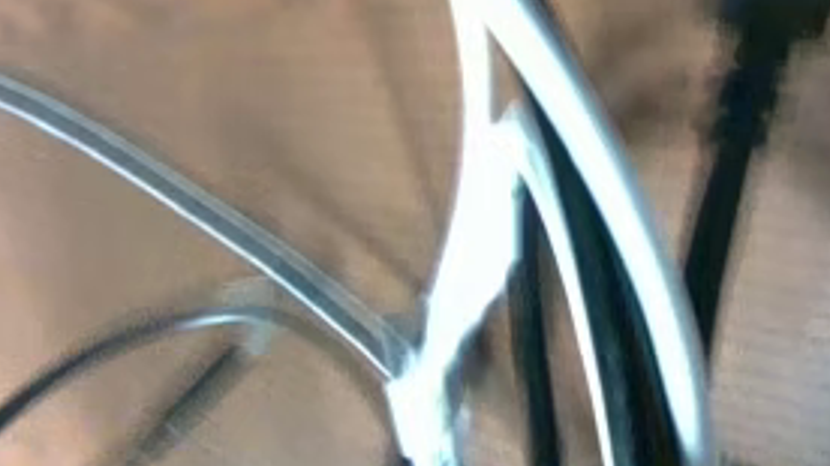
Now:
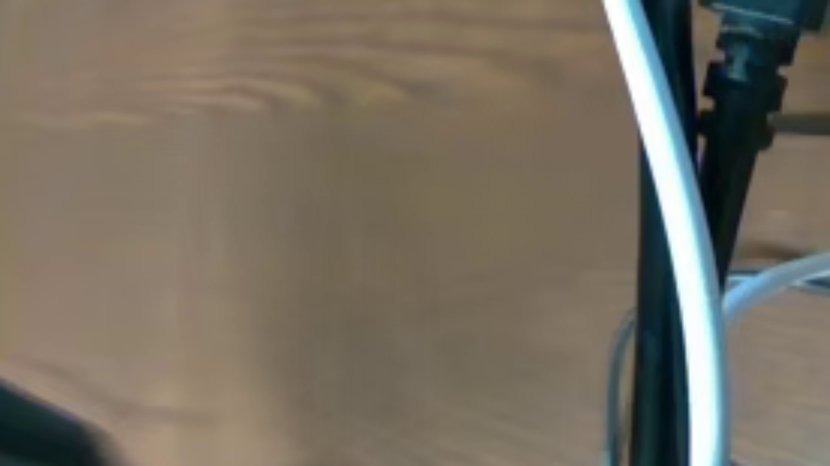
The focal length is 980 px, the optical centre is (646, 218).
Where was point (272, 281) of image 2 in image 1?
[59, 282]
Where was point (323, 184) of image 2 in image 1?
[77, 155]
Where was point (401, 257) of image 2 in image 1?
[179, 274]
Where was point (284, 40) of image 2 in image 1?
out of view
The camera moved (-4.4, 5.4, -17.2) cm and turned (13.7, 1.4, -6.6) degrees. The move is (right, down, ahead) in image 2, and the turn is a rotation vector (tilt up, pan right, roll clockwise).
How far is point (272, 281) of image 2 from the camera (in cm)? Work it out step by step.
Same point in image 1: (59, 282)
Lens distortion: small
Without the rotation = (59, 282) rotated by (-13.7, -1.4, 6.6) degrees = (-14, 453)
Disparity in x = -14 - 272 = -286 px
Pixels from centre = -14 - 646 = -660 px
Depth = (focal length * move right - pixels from centre * move ahead) / disparity = (980 * (-4.4) - (-660) * (-17.2)) / (-286) = (-4312 - 11352) / (-286) = -15664 / (-286) = 54.8 cm
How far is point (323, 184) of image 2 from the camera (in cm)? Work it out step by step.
Same point in image 1: (77, 155)
Lens distortion: small
Without the rotation = (77, 155) rotated by (-13.7, -1.4, 6.6) degrees = (39, 323)
Disparity in x = 39 - 323 = -284 px
Pixels from centre = 39 - 646 = -607 px
Depth = (focal length * move right - pixels from centre * move ahead) / disparity = (980 * (-4.4) - (-607) * (-17.2)) / (-284) = (-4312 - 10440.4) / (-284) = -14752.4 / (-284) = 51.9 cm
